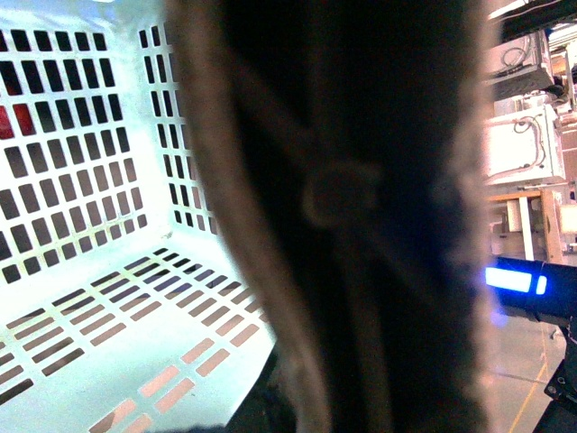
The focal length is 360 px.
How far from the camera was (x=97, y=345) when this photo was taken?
0.247 m

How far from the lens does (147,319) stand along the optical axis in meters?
0.266

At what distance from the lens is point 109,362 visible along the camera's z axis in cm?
23.6

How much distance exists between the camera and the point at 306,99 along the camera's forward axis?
0.257 ft

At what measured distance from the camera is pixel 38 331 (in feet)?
0.847

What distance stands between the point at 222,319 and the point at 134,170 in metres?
0.157

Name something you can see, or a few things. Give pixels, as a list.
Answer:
- brown ribbed swing handle [343,198]

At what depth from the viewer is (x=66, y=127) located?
0.269m

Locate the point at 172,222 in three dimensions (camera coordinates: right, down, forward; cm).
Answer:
(-10.9, 0.1, 34.1)

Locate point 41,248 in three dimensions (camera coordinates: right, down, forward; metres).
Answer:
(-0.191, 0.021, 0.276)

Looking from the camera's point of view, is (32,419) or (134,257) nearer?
(32,419)

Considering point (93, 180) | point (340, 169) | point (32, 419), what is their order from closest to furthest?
point (340, 169), point (32, 419), point (93, 180)

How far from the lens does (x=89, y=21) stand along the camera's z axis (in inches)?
10.20

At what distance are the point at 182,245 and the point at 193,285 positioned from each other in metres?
0.053

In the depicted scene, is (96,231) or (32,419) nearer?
(32,419)

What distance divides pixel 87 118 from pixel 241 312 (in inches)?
7.55

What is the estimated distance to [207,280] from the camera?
11.59 inches

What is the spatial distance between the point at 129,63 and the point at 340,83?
0.871 feet
